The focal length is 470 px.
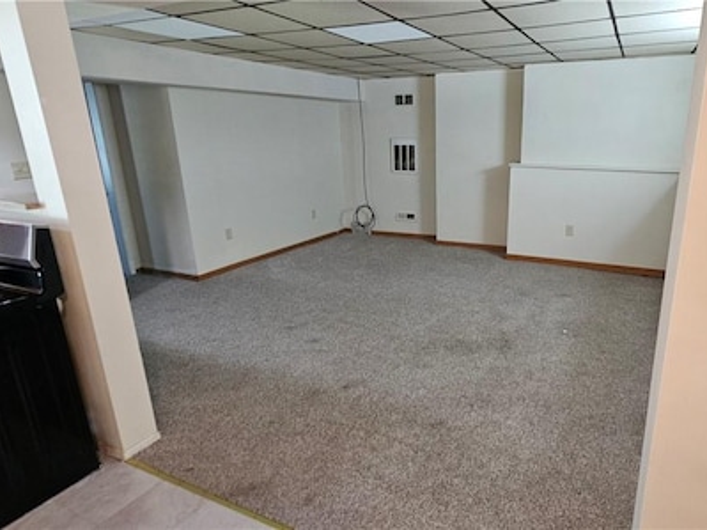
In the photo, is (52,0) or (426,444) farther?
(426,444)

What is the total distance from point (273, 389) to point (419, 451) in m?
0.99

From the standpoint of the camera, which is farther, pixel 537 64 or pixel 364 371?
pixel 537 64

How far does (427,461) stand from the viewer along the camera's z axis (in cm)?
200

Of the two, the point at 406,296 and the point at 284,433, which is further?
the point at 406,296

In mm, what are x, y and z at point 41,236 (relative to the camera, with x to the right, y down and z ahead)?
(-1090, -101, 1912)

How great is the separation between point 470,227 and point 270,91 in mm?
2699

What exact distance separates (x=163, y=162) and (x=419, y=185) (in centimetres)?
295

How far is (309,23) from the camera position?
3.02m

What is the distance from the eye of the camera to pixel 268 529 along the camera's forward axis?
1.76 metres

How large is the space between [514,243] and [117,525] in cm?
429

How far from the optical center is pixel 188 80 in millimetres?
4240

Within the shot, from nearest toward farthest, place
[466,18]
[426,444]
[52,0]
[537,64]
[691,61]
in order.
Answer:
1. [52,0]
2. [426,444]
3. [466,18]
4. [691,61]
5. [537,64]

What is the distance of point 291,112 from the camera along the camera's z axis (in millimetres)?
5656

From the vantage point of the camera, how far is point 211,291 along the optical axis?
4556 millimetres

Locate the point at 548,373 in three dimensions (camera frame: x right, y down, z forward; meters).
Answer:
(1.17, 0.65, 2.63)

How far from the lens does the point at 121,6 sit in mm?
2448

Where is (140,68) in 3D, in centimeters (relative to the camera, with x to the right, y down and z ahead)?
(-156, -150, 391)

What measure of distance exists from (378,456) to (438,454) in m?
0.27

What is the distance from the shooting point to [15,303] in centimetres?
190

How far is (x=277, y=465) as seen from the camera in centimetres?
210

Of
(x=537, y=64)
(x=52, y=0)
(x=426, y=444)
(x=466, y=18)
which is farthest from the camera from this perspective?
(x=537, y=64)

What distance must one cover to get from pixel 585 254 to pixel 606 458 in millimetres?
3193
